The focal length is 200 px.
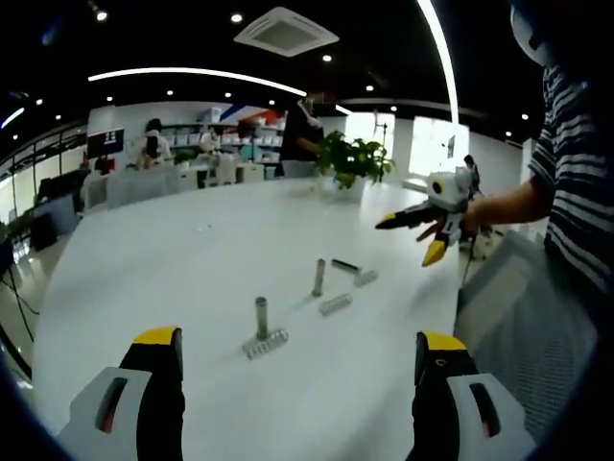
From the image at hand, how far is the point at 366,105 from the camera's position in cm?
439.0

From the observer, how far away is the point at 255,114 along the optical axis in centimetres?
448.6

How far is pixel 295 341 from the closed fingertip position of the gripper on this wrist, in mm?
117

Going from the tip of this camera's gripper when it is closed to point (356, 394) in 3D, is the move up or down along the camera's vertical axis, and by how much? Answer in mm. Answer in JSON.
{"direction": "down", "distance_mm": 94}

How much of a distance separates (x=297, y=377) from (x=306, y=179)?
4.735ft

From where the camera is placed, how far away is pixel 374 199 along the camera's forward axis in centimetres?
102.9

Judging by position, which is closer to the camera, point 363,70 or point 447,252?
point 447,252

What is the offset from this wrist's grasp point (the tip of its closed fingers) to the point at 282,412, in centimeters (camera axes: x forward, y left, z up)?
(1.6, 2.2, -9.7)

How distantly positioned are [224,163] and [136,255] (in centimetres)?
255.2

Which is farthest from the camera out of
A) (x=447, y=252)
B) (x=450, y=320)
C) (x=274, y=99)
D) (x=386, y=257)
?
(x=274, y=99)

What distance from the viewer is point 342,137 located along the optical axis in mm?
842

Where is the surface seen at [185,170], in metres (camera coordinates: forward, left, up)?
(2.398, 1.658, 0.950)

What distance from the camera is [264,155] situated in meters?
4.45

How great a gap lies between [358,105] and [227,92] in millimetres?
3450

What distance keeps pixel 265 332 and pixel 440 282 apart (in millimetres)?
340

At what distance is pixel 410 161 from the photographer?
13.705ft

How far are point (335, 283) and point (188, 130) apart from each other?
16.770 ft

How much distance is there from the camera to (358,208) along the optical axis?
2.614 feet

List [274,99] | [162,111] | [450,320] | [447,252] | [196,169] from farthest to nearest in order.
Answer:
1. [274,99]
2. [162,111]
3. [196,169]
4. [447,252]
5. [450,320]

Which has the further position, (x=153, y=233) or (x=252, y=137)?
(x=252, y=137)

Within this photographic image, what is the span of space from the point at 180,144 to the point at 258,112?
7.038ft

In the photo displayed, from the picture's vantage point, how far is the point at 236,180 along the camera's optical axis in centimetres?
290.2

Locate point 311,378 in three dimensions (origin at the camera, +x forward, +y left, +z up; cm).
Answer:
(16.9, -0.8, -14.1)

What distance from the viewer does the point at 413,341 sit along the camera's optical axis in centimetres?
21.1

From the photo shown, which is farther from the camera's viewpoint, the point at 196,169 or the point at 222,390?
the point at 196,169

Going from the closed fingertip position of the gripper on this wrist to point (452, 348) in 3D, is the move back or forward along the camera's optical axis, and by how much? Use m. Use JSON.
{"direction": "back", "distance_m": 0.045}

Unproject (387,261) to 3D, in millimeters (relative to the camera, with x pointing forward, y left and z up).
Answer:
(408, -179, -50)
